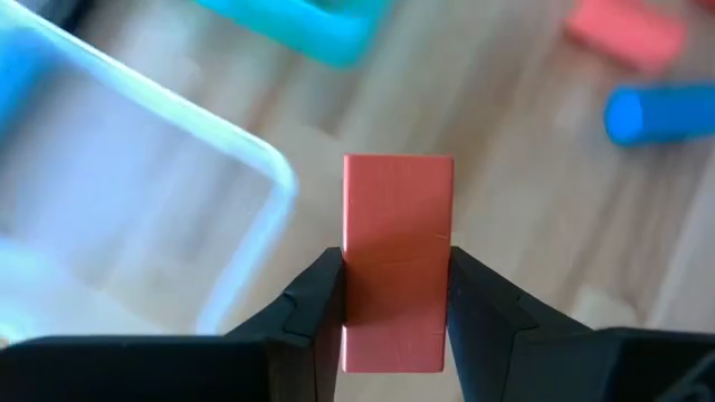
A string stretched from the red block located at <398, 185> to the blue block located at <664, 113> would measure 20.9cm.
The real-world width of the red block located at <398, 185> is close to 2.6cm.
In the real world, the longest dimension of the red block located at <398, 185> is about 5.7cm.
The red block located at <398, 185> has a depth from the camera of 9.1cm.
